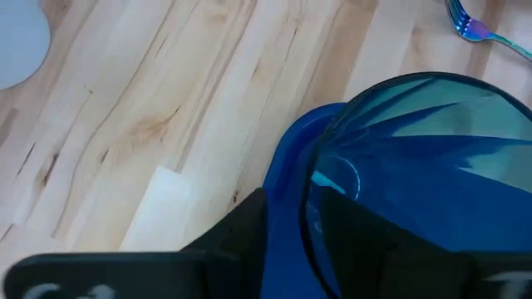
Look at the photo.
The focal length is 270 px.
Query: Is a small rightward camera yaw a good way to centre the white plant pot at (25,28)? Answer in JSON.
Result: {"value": "no"}
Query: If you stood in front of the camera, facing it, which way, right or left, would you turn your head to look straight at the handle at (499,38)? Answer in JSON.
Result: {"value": "left"}
